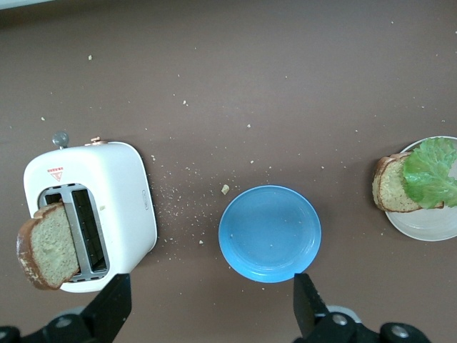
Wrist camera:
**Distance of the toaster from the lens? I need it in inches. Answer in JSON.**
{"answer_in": 15.5}

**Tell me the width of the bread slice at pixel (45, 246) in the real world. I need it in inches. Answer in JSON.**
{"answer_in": 3.0}

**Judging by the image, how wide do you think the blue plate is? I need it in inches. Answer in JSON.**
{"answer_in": 7.8}

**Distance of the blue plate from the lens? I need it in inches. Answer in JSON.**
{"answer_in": 21.6}

